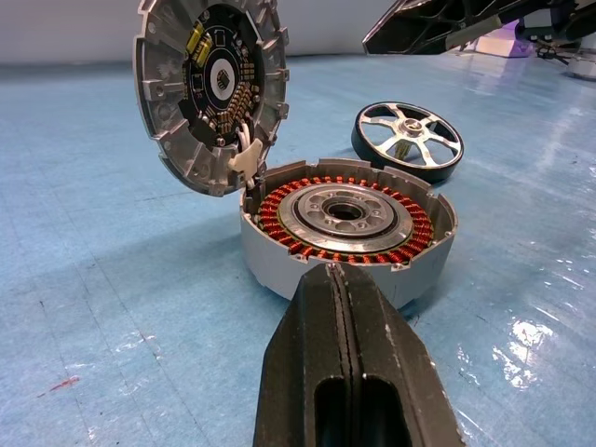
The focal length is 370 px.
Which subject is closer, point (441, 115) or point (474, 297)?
point (474, 297)

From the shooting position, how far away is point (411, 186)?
18.5 cm

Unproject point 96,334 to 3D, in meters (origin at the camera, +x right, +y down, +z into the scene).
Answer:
(-0.073, 0.039, 0.131)

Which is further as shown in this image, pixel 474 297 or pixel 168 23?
pixel 474 297

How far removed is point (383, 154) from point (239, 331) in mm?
168

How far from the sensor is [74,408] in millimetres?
109

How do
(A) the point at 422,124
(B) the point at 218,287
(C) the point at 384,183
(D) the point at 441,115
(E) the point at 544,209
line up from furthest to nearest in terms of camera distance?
(D) the point at 441,115 > (A) the point at 422,124 > (E) the point at 544,209 > (C) the point at 384,183 > (B) the point at 218,287

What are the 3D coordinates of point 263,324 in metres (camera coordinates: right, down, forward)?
(-0.014, 0.038, 0.142)

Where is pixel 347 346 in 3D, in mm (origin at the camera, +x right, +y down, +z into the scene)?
(9, 22, 66)

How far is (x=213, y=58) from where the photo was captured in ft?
0.451

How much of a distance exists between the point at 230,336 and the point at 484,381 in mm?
93

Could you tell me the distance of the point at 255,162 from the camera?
16.8cm

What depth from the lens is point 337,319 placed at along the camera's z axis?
72 millimetres

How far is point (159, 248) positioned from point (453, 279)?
5.57 inches

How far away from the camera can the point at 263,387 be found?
6.3 cm

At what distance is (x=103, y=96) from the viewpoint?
0.348m

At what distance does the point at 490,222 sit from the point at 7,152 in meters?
0.312

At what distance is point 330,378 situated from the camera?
6.1 centimetres

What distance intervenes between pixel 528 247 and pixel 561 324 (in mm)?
60

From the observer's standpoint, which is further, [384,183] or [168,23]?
[384,183]

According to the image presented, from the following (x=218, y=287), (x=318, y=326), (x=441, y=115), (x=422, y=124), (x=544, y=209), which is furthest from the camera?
(x=441, y=115)

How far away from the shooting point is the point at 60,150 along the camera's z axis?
0.811 feet

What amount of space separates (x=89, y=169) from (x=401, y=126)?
223 mm
